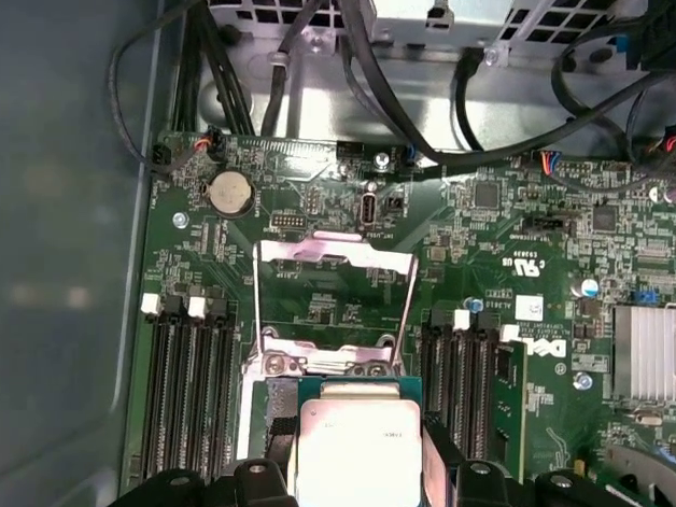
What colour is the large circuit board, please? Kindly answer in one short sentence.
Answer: The circuit board is green.
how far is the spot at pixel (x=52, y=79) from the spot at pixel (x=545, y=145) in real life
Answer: 19.9cm
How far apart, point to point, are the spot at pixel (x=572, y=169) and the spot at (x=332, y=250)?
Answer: 12.5cm
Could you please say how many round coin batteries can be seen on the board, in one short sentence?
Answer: There is one coin battery on the board.
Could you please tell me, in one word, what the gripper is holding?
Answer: Processor
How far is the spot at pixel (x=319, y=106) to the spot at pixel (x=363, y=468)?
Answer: 17.3cm
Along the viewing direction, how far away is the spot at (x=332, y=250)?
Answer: 20.3cm
